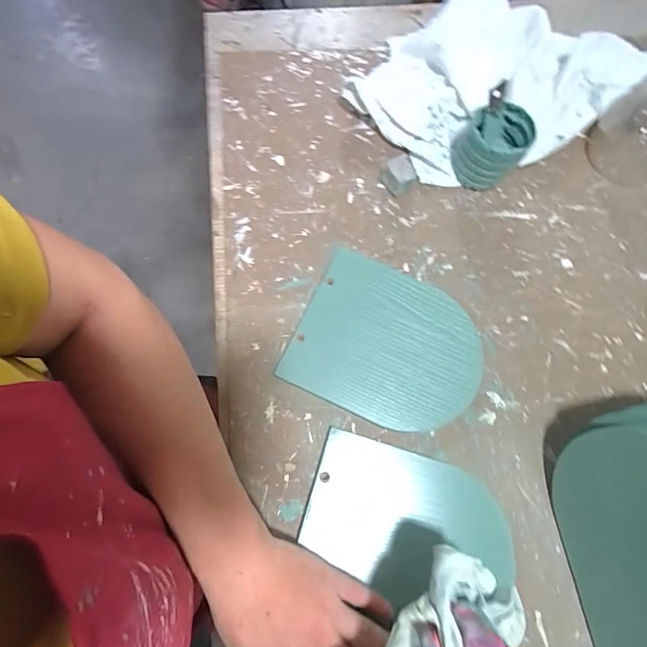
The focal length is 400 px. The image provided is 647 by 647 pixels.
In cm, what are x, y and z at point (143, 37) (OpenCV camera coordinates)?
(-81.7, -129.7, 182.2)

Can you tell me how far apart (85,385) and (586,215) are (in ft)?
1.654

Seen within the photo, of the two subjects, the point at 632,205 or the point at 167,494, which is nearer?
the point at 167,494

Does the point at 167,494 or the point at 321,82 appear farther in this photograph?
the point at 321,82

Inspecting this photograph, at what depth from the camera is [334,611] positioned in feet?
0.945

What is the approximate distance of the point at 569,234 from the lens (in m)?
0.436

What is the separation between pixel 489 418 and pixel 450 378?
0.053 meters

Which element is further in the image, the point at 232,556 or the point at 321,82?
the point at 321,82

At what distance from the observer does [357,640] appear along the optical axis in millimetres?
284

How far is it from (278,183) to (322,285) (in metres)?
0.136

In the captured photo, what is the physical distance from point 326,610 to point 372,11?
0.672 metres

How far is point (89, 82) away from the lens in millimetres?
1884

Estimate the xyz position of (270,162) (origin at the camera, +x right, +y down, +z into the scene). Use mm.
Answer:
(-60, -182, 452)

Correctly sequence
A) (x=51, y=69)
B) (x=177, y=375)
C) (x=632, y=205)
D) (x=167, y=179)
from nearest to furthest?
(x=177, y=375) < (x=632, y=205) < (x=167, y=179) < (x=51, y=69)

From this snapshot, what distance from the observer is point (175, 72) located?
5.420ft

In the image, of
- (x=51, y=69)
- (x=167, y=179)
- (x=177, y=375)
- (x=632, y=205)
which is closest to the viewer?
(x=177, y=375)

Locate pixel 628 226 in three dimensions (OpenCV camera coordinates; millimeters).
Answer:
(338, -108, 445)

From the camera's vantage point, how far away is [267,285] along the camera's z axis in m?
0.403

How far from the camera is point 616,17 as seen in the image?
553mm

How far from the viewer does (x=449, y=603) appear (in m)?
0.223

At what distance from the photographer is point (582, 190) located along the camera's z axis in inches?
17.85

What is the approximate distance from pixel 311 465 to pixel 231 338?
13.8 cm

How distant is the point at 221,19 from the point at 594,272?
555 mm
